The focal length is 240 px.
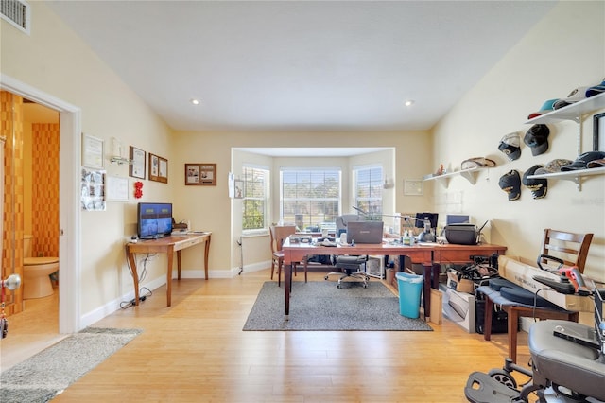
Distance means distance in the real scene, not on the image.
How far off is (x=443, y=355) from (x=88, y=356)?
9.61ft

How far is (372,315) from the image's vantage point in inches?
107

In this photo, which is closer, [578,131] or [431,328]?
[578,131]

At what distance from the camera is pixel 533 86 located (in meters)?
2.36

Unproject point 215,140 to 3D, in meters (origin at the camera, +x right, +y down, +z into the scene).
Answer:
(-1.51, -1.05, 4.20)

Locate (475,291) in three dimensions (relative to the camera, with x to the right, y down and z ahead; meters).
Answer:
(1.78, 0.93, 2.51)

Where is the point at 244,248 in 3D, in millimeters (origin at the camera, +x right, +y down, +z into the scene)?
(-1080, 869, 4520)

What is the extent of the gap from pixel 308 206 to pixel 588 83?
4049 mm

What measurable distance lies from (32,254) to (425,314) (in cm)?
532

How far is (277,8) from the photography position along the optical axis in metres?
2.13

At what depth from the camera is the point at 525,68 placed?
244cm

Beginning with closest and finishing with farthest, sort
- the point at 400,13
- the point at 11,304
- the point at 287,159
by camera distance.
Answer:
the point at 400,13
the point at 11,304
the point at 287,159

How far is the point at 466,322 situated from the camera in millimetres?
2424

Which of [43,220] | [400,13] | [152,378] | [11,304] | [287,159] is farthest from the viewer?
[287,159]

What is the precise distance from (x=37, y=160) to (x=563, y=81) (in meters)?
6.27

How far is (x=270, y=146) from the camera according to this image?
4246mm

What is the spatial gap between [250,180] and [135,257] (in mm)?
2276

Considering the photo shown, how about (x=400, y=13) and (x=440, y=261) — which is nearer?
(x=400, y=13)

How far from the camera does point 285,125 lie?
4.03 meters

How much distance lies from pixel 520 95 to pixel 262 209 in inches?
164

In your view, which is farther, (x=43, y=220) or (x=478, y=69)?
(x=43, y=220)

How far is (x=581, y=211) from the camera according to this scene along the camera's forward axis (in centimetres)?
196

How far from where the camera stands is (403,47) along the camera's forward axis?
8.36 ft
